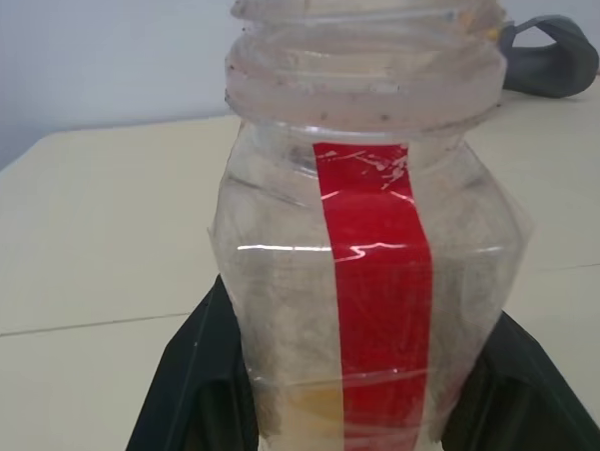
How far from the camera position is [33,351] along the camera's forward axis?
219 mm

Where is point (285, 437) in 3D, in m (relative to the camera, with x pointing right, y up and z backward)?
(-0.003, -0.037, -0.068)

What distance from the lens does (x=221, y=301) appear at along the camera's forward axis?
2.84 inches

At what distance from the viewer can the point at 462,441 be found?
0.214 ft

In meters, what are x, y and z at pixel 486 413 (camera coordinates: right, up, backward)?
(0.030, -0.030, -0.062)

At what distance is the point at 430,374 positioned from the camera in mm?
62

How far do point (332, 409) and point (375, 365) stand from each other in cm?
1.0

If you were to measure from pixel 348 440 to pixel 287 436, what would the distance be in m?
0.011

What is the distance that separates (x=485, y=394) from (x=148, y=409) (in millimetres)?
52

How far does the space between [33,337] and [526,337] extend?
0.256 m

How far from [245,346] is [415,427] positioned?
3.2 centimetres

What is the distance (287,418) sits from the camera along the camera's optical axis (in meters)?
0.066

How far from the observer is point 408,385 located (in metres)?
0.062

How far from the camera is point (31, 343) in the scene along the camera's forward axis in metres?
0.224

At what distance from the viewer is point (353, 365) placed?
6.1 centimetres

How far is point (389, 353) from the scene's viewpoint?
2.40 inches

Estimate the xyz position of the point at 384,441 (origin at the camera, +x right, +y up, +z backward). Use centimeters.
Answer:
(1.4, -3.6, -6.5)
